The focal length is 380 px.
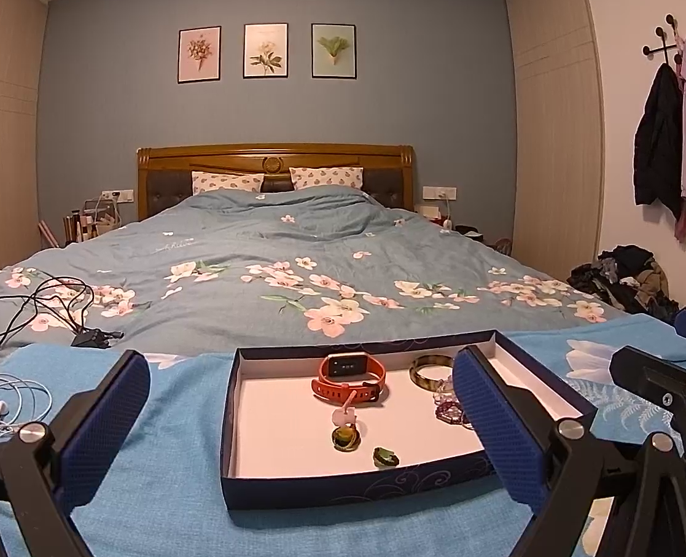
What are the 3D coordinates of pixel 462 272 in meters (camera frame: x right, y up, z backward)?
(0.368, 0.012, -1.128)

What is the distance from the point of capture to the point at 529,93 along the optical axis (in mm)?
2220

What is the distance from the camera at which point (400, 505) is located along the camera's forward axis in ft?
0.723

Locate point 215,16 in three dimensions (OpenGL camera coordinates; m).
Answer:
(-0.810, 1.741, -1.972)

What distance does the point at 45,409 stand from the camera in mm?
252

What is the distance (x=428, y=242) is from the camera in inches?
58.47

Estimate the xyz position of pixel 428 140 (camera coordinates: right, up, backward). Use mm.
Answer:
(601, 917, -2408)

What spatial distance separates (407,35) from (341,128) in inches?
32.91

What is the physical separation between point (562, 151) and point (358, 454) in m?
2.393

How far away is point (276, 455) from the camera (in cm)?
26.5

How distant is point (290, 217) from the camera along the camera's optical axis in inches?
73.69

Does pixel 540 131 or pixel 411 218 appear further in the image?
pixel 540 131

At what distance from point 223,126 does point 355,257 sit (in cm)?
153.2

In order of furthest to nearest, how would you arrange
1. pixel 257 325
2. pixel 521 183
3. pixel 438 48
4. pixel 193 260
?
pixel 521 183 → pixel 438 48 → pixel 193 260 → pixel 257 325

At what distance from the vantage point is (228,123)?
220.2 centimetres

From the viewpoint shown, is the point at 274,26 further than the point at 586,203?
Yes

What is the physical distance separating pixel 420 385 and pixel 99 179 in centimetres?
263.4

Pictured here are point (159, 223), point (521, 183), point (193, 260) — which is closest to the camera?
point (193, 260)

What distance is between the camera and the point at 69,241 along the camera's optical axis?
199.5 cm

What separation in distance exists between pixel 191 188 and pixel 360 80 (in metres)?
1.296

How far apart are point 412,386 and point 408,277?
72.9 cm

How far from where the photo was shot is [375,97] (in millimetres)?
2280

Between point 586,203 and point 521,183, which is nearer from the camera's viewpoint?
point 586,203
